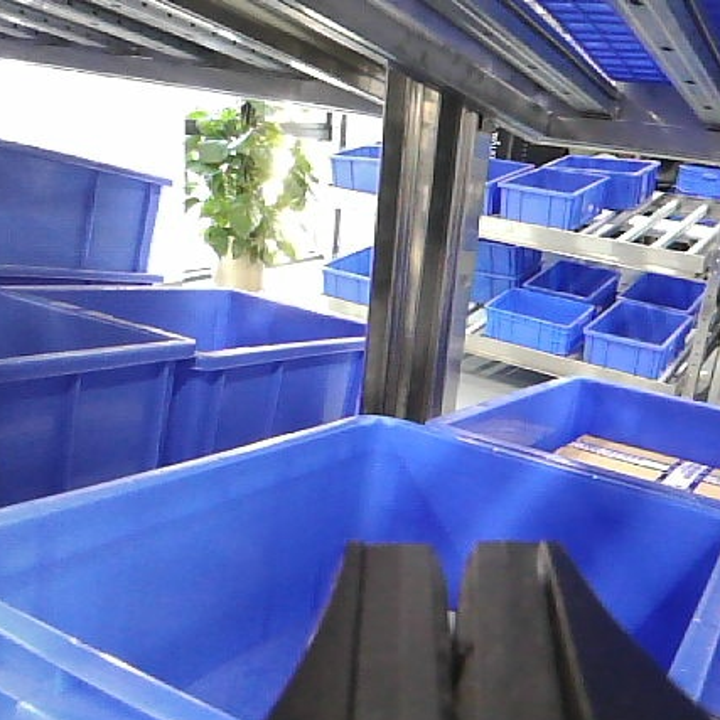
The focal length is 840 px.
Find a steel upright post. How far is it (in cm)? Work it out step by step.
Location: (420, 236)
Endpoints: (375, 243), (472, 251)
Apparent size = sqrt((472 - 375)**2 + (251 - 243)**2) = 97 px
Actual size ~ 11.9 cm
Depth = focal length * actual size / apparent size = 840 * 11.9 / 97 = 103.1 cm
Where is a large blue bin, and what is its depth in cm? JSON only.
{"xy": [117, 575], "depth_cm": 45.0}
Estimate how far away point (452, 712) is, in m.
0.083
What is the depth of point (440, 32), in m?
0.659
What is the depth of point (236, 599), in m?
0.556
